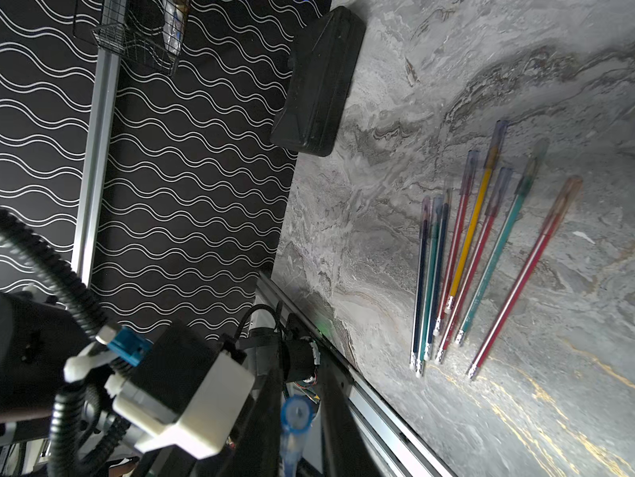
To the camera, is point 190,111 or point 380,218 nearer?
point 380,218

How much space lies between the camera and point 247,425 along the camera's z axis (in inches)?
2.66

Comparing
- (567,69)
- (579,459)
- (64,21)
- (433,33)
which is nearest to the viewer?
(579,459)

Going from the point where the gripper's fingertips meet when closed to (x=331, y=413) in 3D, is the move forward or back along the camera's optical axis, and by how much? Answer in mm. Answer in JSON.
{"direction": "back", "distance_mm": 24}

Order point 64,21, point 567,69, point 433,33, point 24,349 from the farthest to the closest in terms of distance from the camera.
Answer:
point 64,21 → point 433,33 → point 567,69 → point 24,349

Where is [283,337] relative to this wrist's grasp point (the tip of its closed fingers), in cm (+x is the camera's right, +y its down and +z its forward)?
(-6.9, 14.4, 46.6)

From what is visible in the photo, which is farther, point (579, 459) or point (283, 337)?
point (283, 337)

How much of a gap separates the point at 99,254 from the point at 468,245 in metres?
0.649

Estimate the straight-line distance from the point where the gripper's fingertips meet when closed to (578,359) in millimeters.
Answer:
243

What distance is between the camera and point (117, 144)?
0.501m

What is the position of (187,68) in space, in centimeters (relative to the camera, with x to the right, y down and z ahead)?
(-27.3, -32.9, 53.7)

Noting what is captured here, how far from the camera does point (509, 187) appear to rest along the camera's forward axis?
269mm

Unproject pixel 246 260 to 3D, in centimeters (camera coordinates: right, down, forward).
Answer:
(-18.9, 5.2, 69.6)

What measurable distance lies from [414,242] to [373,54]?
0.320 metres

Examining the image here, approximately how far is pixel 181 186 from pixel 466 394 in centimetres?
60.0

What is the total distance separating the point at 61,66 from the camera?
1.417ft

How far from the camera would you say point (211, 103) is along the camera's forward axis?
22.61 inches

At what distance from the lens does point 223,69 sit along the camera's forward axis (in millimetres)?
573

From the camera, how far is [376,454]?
34.9cm

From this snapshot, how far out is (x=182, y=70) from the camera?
533 mm

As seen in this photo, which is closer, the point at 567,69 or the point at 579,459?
the point at 579,459

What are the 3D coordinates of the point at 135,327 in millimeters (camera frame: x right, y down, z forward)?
(-415, 189, 591)

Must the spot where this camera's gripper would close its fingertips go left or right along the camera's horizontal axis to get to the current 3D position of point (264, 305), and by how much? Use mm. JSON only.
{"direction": "left", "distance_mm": 106}

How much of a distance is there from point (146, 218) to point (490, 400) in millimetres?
633

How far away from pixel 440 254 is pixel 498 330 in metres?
0.087

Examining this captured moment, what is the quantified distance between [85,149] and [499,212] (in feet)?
2.148

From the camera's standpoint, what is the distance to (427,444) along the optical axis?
1.002 feet
